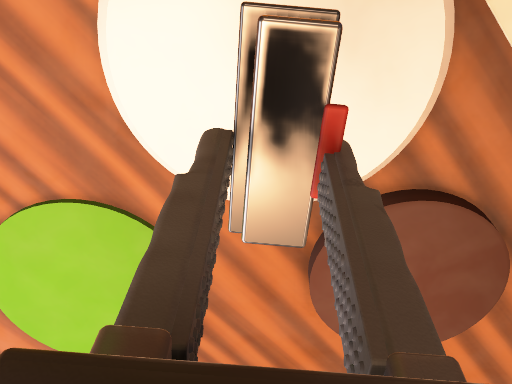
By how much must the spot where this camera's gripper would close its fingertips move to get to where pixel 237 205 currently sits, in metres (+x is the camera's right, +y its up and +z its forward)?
(-0.015, -0.020, 0.009)

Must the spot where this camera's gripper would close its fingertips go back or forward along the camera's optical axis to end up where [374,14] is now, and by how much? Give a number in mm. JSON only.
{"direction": "forward", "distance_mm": 110}

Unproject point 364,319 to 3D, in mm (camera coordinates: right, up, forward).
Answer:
(21, -25, 86)

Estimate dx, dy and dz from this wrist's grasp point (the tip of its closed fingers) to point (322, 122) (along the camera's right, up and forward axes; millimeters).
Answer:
(15, 8, -22)

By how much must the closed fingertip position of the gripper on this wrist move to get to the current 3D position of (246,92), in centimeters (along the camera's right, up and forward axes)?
(-1.0, 2.0, -1.5)

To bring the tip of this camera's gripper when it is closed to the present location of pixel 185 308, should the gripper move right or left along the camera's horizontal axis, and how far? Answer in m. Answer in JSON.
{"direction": "left", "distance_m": 0.021}

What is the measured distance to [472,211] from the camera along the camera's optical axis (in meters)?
0.344

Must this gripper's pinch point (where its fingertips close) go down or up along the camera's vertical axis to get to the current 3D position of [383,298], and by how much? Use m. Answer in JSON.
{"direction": "down", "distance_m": 0.037}

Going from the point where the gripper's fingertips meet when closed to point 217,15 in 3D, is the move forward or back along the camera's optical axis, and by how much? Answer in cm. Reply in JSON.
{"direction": "forward", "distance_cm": 11.4}

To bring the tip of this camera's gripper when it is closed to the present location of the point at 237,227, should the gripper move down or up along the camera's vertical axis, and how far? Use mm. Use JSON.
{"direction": "down", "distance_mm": 30}

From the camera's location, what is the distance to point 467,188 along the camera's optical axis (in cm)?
35.4

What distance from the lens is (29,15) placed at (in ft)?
0.980

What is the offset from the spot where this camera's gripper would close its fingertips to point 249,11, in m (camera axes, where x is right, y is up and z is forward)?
(-0.009, 0.042, -0.028)

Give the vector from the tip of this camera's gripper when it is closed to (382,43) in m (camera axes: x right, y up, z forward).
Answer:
(0.075, 0.082, 0.119)

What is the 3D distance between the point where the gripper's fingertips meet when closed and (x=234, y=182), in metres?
0.019

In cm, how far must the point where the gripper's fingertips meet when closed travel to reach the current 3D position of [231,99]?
15.2

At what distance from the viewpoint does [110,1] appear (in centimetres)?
27.9

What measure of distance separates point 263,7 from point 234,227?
3.37 inches
